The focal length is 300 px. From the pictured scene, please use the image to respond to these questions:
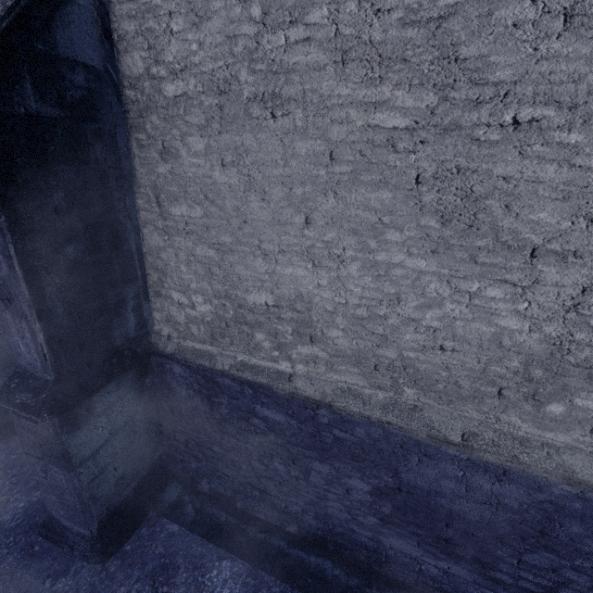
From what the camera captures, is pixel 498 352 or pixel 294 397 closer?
pixel 498 352

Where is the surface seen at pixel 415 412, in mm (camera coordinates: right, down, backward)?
(1074, 1049, -2676)

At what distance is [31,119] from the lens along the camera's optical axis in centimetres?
217

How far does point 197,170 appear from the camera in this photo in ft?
8.92

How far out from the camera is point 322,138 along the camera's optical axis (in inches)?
87.6

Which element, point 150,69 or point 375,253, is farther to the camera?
point 150,69

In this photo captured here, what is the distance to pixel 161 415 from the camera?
13.4ft

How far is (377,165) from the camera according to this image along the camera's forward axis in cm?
215

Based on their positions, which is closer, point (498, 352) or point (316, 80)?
point (316, 80)

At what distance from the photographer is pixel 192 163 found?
2.71 m

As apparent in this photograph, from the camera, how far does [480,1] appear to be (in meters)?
1.67

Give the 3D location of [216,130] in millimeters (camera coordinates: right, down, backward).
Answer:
(-680, -1411, -2516)

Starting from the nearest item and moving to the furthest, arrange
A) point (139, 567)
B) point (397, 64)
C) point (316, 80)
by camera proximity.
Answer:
point (397, 64) < point (316, 80) < point (139, 567)

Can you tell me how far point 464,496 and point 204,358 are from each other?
2.89 m

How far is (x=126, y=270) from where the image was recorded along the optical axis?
3.20 metres

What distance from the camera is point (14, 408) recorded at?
2656mm

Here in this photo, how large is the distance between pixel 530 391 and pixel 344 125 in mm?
2466

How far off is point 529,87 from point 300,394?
9.37 ft

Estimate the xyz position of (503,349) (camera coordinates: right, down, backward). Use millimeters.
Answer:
(1585, 408, -2270)

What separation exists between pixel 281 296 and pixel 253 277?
1.10ft

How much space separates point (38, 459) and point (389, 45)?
4790mm

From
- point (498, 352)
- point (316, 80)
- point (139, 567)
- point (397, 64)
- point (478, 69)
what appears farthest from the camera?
point (139, 567)

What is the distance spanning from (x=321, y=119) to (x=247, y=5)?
93 cm
